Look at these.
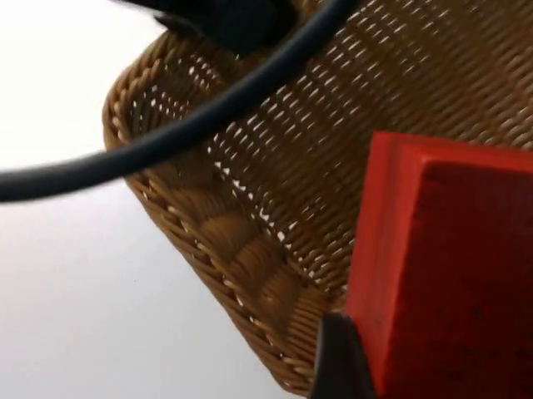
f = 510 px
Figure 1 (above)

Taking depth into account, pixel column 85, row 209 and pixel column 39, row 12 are 20 centimeters apart.
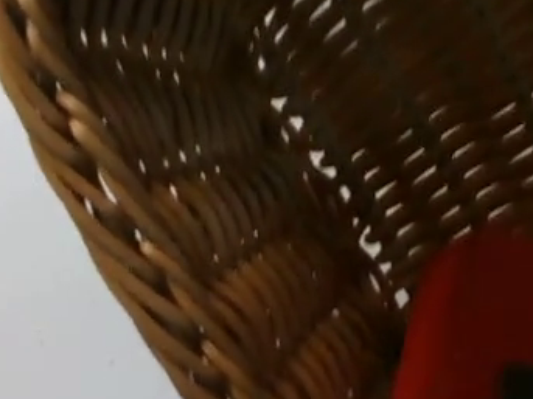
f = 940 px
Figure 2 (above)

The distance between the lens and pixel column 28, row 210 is 32 centimeters.
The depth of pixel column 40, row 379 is 31 centimeters.
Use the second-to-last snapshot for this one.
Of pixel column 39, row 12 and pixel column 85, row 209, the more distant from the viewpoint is pixel column 39, row 12.
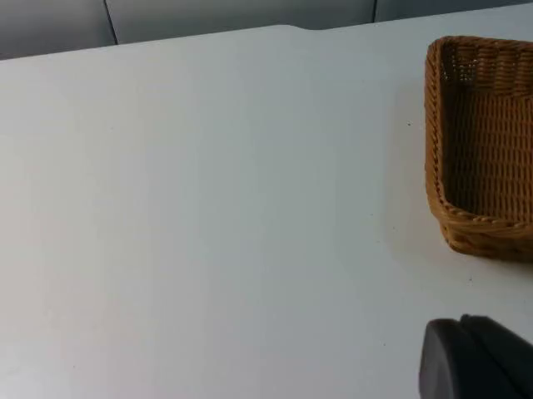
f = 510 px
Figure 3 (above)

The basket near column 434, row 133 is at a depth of 51 centimeters.
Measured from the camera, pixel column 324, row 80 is 66 centimeters away.
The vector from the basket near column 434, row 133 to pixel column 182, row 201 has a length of 26 centimeters.
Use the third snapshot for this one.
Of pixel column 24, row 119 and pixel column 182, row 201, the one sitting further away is pixel column 24, row 119.
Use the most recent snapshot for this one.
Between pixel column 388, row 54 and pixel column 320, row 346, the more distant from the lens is pixel column 388, row 54.
